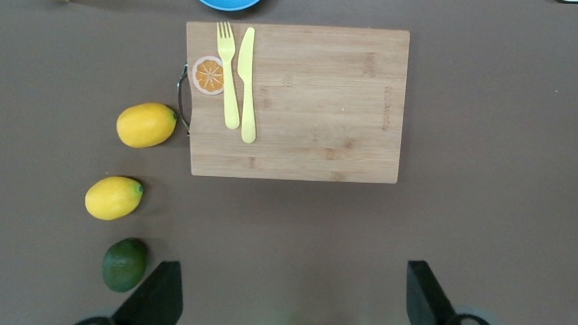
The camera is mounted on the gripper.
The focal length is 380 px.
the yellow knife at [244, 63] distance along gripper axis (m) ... 0.417
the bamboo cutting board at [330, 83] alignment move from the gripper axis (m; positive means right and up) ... 0.026, 0.087
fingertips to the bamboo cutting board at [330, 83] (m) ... 0.434
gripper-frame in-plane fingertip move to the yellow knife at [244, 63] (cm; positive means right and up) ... -10.2, 11.7
